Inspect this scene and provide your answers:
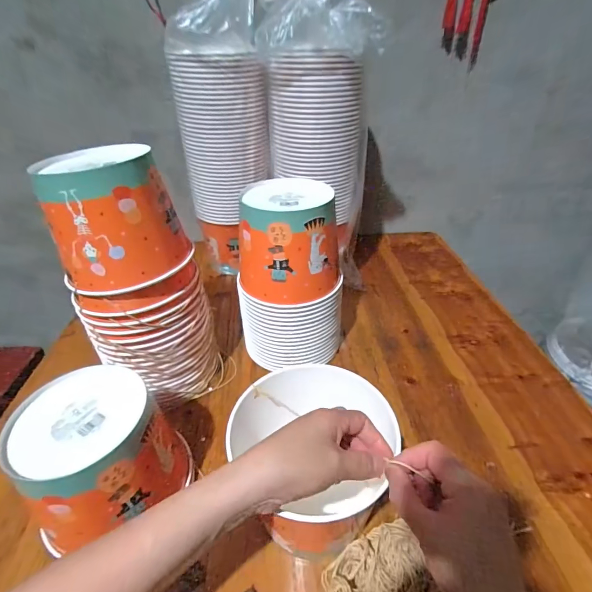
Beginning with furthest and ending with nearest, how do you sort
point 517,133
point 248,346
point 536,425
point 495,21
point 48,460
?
1. point 517,133
2. point 495,21
3. point 248,346
4. point 536,425
5. point 48,460

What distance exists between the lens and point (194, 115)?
629mm

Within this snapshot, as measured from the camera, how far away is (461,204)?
3.158ft

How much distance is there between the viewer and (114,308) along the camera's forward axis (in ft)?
1.394

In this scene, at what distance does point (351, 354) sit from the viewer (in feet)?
1.966

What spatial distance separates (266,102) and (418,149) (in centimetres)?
42.7

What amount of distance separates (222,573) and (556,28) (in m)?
1.110

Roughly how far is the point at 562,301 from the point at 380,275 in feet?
2.490

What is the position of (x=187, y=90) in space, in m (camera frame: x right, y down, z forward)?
(-0.185, -0.349, 0.605)

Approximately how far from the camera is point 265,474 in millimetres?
245

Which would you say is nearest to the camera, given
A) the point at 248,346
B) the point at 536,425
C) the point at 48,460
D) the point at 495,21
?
the point at 48,460

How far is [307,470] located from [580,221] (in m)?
1.201

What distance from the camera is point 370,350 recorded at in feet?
1.993

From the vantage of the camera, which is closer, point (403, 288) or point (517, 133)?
point (403, 288)

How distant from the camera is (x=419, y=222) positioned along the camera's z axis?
0.961 m

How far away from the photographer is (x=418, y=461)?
0.288 metres

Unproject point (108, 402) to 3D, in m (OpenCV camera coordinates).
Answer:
(-0.197, 0.111, 0.372)

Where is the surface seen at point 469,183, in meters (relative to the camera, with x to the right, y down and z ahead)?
(0.461, -0.299, 0.943)

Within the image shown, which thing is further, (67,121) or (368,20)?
(67,121)

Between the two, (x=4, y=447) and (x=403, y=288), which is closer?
(x=4, y=447)

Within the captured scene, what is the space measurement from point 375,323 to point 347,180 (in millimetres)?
276

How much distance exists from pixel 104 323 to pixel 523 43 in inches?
37.98

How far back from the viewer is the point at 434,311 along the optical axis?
0.697 m
